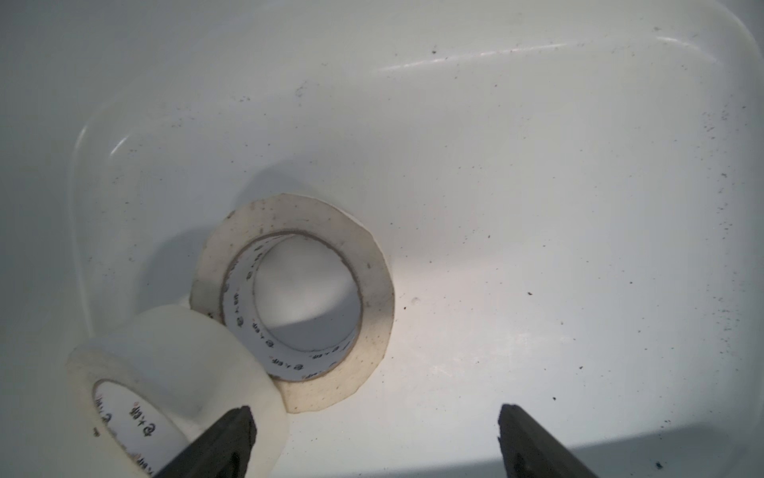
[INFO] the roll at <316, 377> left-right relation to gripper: Left
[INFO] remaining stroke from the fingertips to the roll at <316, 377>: 43 mm
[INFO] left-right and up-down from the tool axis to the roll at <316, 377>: Left by 35 mm, down by 41 mm
